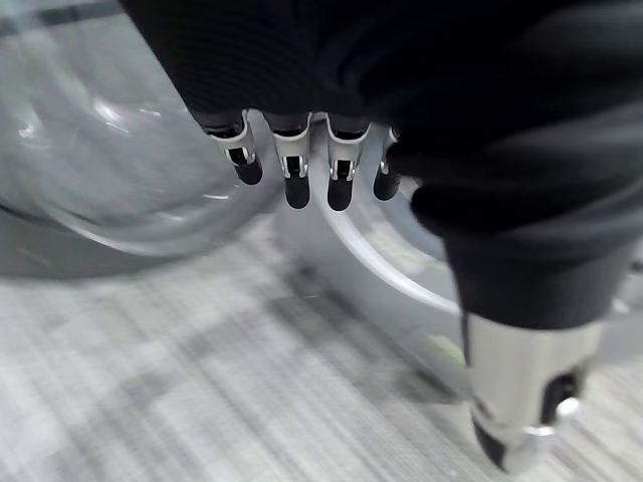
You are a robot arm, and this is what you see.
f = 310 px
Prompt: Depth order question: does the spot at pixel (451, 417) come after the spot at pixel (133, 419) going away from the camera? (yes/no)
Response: yes

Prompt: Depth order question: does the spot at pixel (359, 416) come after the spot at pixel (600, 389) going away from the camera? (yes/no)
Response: no

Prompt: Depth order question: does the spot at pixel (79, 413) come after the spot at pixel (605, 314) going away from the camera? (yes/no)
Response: yes

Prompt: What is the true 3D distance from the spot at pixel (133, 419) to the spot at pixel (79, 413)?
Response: That's roughly 7.8 centimetres.

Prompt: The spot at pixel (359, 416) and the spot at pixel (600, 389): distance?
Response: Roughly 56.4 centimetres.

